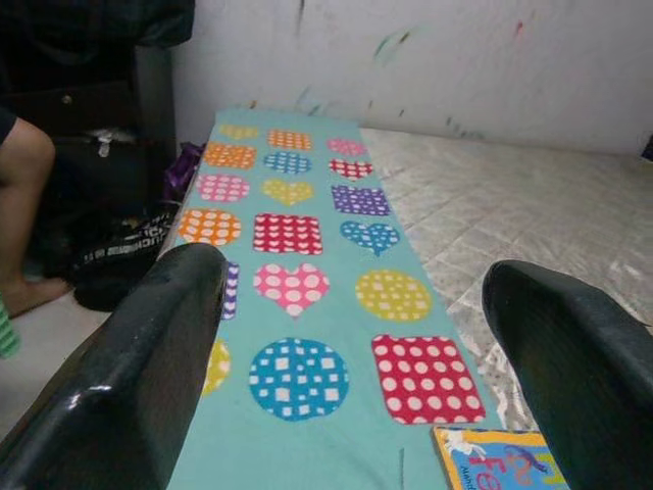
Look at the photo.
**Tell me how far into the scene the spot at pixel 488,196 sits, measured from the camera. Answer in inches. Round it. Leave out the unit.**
45

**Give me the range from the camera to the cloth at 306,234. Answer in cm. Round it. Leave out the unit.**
83

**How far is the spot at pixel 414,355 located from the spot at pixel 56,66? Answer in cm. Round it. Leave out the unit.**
99

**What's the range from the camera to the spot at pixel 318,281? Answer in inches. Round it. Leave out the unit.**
28

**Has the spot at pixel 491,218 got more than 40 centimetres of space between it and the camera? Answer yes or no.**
yes

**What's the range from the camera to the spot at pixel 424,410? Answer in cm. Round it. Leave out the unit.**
52

